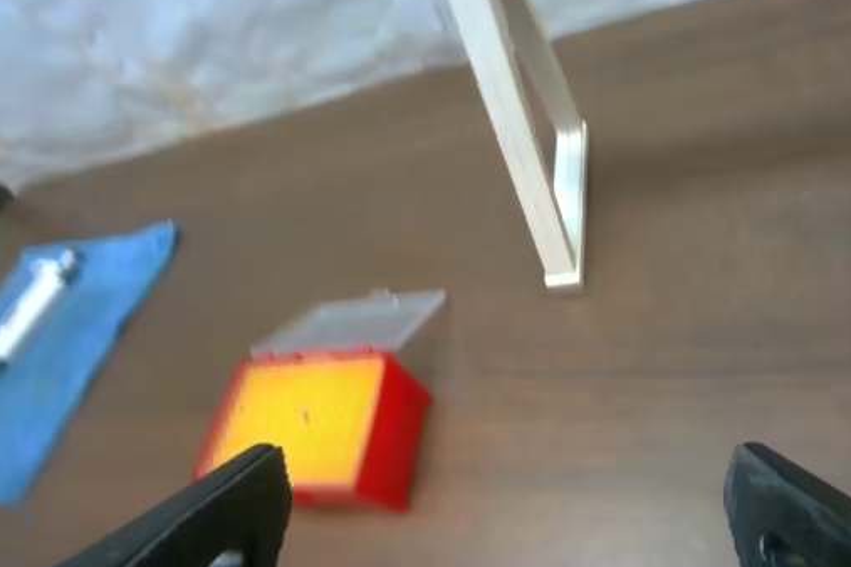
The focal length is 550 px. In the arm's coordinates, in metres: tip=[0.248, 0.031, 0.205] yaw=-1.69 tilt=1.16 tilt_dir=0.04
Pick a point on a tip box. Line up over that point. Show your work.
Tip box: pixel (316, 421)
Spot straight below the gripper: below the image
Offset right in the image ~ -0.183 m
Offset up in the image ~ 0.090 m
Image right, in the arm's axes = (cos(yaw), sin(yaw)) = (cos(-1.69), sin(-1.69)) = (-0.119, -0.993)
Image up, in the arm's axes = (-sin(yaw), cos(yaw)) = (0.993, -0.119)
Move = offset right * image right + offset up * image up = -0.183 * (-0.119, -0.993) + 0.090 * (0.993, -0.119) = (0.111, 0.171) m
Target = tip + move = (0.248, 0.031) + (0.111, 0.171) = (0.359, 0.202) m
Length of the move = sqrt(0.111**2 + 0.171**2) = 0.204 m
Lined up to begin with (within 0.02 m)? 0.204 >= 0.02, so no
